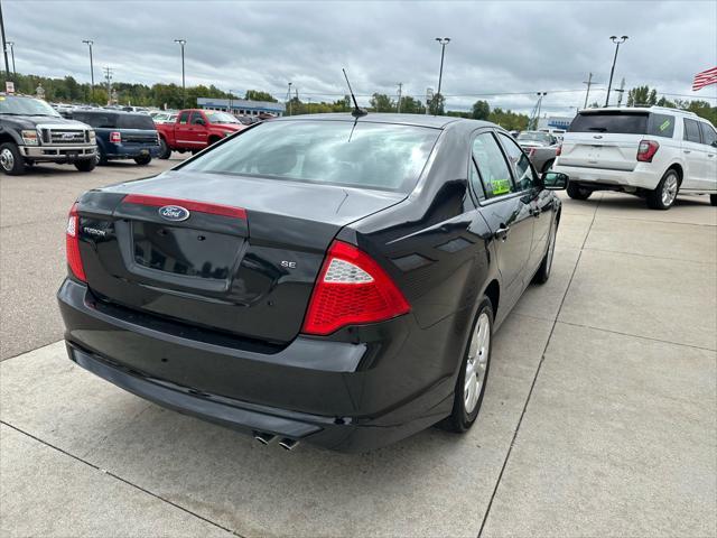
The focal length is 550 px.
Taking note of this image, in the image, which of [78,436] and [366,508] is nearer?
[366,508]

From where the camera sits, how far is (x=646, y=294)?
18.1 feet

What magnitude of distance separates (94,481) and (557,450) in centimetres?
219

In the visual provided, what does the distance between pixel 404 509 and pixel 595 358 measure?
7.31 feet

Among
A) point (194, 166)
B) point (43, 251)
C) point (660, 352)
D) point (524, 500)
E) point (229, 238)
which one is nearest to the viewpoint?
point (229, 238)

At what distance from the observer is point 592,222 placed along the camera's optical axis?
9641 mm

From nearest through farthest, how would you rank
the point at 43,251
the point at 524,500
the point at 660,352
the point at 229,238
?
the point at 229,238
the point at 524,500
the point at 660,352
the point at 43,251

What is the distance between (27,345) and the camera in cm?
365

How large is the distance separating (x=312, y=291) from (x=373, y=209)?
0.46 meters

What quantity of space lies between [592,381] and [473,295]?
1.50 m

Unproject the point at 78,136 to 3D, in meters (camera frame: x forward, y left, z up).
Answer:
(13.04, 6.61, 3.14)

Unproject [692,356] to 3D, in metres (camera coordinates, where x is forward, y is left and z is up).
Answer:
(4.02, -2.44, -0.64)

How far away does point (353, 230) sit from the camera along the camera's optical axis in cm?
195

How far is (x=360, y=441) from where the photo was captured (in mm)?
2041

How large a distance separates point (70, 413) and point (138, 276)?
1.18 m

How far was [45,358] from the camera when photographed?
3.50 meters

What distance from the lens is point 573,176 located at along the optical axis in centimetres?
1088

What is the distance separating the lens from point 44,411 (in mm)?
2912

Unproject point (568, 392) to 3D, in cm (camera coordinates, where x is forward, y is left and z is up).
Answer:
(340, -129, -76)

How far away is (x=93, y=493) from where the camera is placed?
2340mm

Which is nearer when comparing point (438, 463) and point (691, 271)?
point (438, 463)

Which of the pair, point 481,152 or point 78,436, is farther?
point 481,152

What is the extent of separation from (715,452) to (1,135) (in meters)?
14.3
